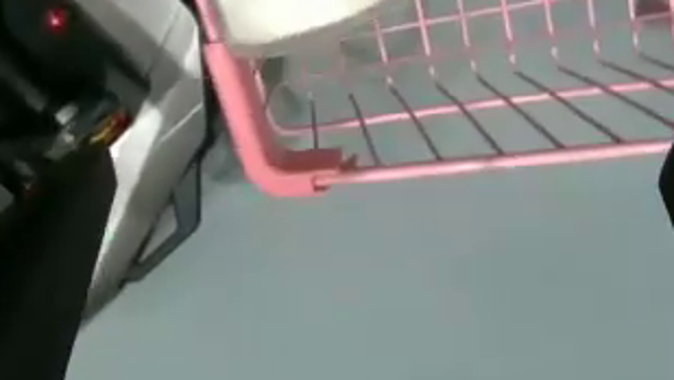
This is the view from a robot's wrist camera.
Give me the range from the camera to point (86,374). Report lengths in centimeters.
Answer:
119.3 cm
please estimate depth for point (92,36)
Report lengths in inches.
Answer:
31.6 in
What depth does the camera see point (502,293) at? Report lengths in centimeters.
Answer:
108.5 cm
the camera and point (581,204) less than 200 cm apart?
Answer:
yes
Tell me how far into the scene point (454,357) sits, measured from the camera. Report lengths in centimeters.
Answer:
114.1 cm
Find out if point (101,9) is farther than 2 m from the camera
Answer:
no
